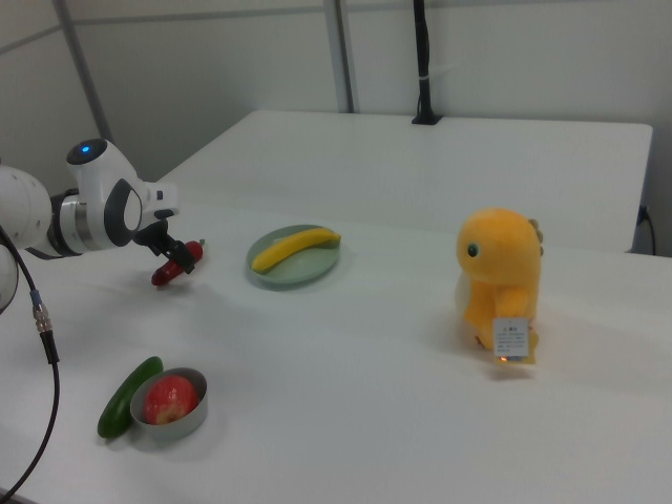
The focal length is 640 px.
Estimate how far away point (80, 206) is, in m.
1.01
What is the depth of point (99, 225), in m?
1.00
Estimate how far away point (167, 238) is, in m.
1.22
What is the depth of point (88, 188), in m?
1.01
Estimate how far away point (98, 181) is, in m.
1.01
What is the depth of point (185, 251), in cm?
122.4
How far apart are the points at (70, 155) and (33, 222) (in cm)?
27.5
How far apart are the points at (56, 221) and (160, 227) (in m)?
0.21
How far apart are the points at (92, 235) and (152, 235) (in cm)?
18.3
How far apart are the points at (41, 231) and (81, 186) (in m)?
0.21
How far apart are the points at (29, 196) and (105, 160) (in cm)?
25.0
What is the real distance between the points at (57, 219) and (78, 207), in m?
0.04
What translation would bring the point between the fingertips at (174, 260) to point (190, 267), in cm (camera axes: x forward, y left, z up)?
-4.1, -4.2, -1.2
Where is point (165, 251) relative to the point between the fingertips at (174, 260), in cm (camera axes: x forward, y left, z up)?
-8.1, -0.2, 1.9
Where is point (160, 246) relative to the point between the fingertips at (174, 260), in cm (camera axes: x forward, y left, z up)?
-8.7, 0.7, 3.0
